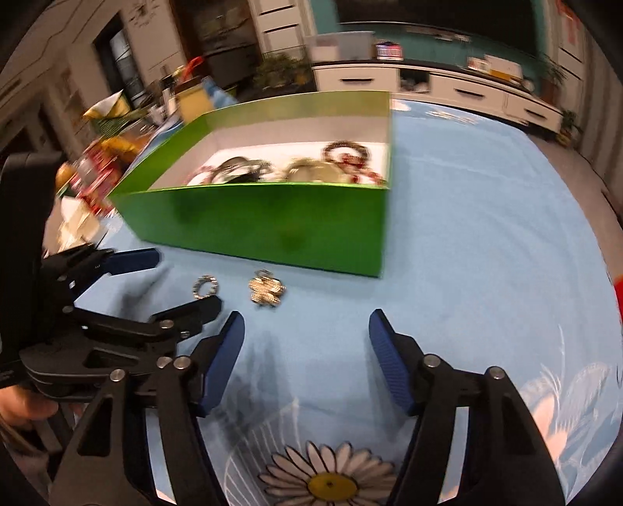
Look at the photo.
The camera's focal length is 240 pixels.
Input: Please tell me the depth of pixel column 167, row 69 as seen from the camera.
A) 42.8 in
B) 68.8 in
Output: B
Input: Please tell me the depth of pixel column 118, row 224 as seen from the camera.
A) 19.1 in
B) 6.5 in
C) 11.1 in
D) 3.8 in
Output: C
Input: Please tell me the depth of pixel column 388, row 432 as seen from the camera.
A) 2.5 in
B) 5.7 in
C) 3.8 in
D) 1.6 in
Output: C
Input: Please tell me the depth of pixel column 261, row 93 as seen from the camera.
A) 21.9 in
B) 31.0 in
C) 43.8 in
D) 62.0 in
Output: D
Input: Please tell me the depth of pixel column 409, row 216 as seen from the camera.
A) 12.3 in
B) 7.4 in
Output: B
Input: Please tell me the depth of pixel column 504, row 343 as seen from the camera.
A) 4.2 in
B) 2.6 in
Output: A
Input: Compute the depth of pixel column 291, row 446 in camera coordinates.
A) 3.9 in
B) 6.1 in
Output: A
Input: Roughly how far is pixel column 261, row 93 from pixel column 504, row 343 in the actual scene?
A) 43.8 in
B) 80.1 in
Output: B
